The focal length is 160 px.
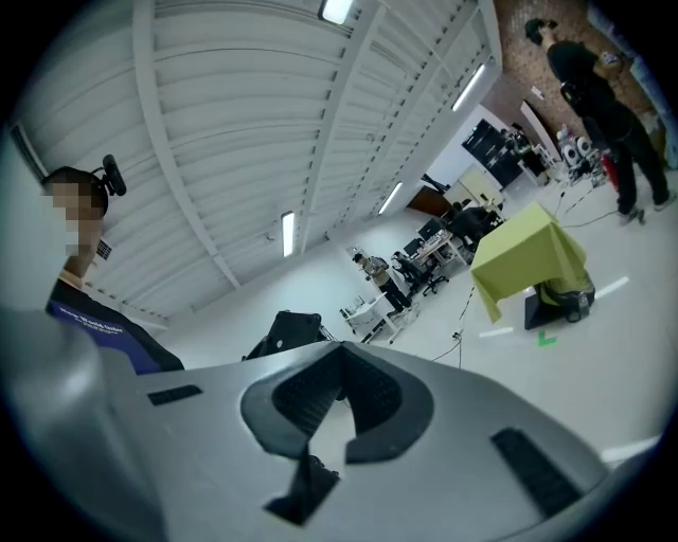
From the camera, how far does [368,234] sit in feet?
16.078

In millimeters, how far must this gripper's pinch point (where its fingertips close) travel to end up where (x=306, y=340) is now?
120

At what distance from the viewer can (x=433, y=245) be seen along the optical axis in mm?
3544

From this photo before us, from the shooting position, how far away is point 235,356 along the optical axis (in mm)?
2625

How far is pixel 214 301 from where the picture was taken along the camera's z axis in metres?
2.969

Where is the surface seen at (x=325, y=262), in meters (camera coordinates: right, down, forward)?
(-0.387, -0.105, 4.133)

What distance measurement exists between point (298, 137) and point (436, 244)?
3.468 metres

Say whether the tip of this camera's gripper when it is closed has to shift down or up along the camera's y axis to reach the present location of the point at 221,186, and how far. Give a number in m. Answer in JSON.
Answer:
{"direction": "up", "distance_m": 0.967}

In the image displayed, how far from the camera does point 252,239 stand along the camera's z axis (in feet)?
8.647

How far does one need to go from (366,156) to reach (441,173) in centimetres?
657.0

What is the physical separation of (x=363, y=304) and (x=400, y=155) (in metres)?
3.791

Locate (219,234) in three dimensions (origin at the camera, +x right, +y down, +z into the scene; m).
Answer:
(-1.786, -0.467, 2.017)

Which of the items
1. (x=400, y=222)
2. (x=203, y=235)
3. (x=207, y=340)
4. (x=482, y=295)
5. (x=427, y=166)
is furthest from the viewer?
(x=400, y=222)

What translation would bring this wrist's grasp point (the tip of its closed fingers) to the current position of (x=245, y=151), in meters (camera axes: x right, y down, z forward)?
(-1.007, -1.269, 1.232)

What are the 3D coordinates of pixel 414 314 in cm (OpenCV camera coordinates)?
(144.9, 96.0, 289.6)

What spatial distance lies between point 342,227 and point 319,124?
3.223 metres

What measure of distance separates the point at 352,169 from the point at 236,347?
13.855 feet

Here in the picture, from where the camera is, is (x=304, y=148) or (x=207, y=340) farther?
(x=207, y=340)

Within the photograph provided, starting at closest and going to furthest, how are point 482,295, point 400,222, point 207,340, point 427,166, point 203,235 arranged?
point 482,295 < point 203,235 < point 207,340 < point 427,166 < point 400,222

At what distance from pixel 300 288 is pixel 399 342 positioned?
2.406m

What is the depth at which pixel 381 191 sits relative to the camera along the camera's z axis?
4.564 m

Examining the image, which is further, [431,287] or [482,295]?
[431,287]

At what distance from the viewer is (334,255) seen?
429.3 cm

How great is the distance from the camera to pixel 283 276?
366.7cm

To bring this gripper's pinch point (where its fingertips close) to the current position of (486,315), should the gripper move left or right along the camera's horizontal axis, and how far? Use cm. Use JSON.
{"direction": "right", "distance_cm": 159.7}

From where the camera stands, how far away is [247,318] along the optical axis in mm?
3033
